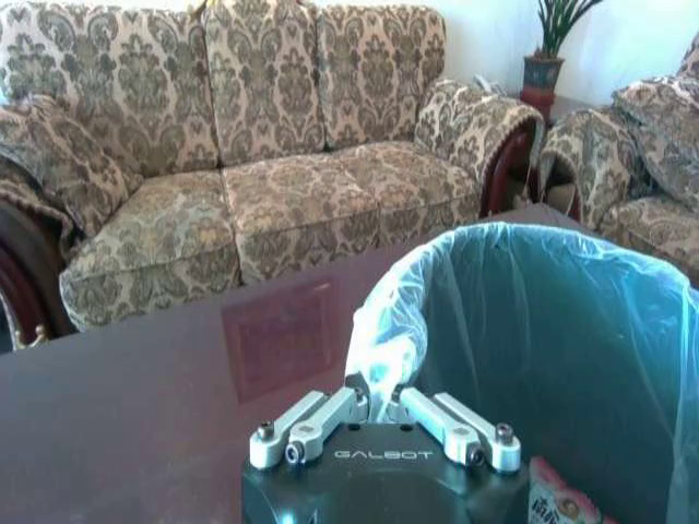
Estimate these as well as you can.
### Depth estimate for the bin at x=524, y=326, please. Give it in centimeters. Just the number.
32.4

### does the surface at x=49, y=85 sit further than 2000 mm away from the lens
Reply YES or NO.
NO

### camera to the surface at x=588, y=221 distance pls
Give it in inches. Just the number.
58.8

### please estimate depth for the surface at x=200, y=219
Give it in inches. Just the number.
50.2

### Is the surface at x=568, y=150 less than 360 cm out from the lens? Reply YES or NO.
YES

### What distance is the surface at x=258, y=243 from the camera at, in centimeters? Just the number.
127.9

